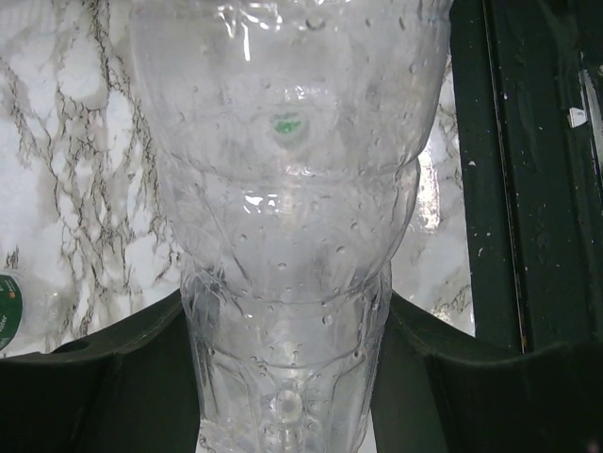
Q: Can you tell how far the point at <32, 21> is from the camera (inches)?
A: 14.1 inches
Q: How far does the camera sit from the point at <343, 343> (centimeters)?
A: 8.2 centimeters
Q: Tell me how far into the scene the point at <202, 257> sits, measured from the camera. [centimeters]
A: 7.4 centimeters
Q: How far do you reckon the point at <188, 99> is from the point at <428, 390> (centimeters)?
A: 6.2 centimeters
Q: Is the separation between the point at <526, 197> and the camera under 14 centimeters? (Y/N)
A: N
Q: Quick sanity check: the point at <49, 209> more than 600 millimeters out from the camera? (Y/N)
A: N
